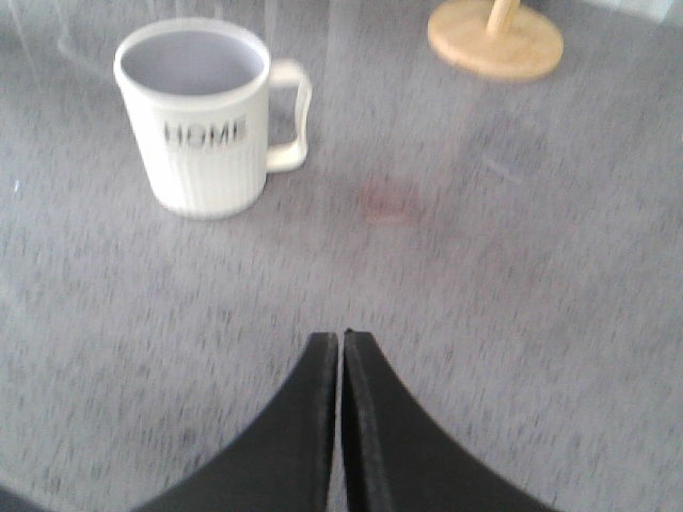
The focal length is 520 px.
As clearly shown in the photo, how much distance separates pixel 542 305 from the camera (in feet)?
1.08

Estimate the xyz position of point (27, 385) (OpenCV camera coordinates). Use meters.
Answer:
(-0.155, 0.071, 0.264)

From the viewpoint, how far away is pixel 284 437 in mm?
73

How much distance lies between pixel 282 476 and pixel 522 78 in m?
0.49

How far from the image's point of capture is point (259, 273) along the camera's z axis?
1.049 feet

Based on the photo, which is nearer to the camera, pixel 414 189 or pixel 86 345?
pixel 86 345

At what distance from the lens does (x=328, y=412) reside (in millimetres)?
81

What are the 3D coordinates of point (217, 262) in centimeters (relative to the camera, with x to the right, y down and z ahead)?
(-7.4, 1.2, 32.1)

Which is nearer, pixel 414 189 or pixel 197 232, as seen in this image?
pixel 197 232

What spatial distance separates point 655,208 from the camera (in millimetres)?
395

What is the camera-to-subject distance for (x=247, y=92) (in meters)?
0.28

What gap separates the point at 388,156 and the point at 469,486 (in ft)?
1.15

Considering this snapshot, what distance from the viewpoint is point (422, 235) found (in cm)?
35.4

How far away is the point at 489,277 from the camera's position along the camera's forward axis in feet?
1.11

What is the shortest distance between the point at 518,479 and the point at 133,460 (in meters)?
0.18

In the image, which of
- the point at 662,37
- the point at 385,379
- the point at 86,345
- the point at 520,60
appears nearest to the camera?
the point at 385,379

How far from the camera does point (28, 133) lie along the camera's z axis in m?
0.37

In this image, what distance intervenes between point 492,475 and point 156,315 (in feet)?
0.85

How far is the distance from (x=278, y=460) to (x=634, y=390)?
0.970 ft

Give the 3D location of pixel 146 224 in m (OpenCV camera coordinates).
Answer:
(-0.120, -0.012, 0.332)

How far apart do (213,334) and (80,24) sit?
1.033 feet

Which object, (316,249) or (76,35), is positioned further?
(76,35)

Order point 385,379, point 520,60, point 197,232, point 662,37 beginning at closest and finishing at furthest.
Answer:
point 385,379 → point 197,232 → point 520,60 → point 662,37
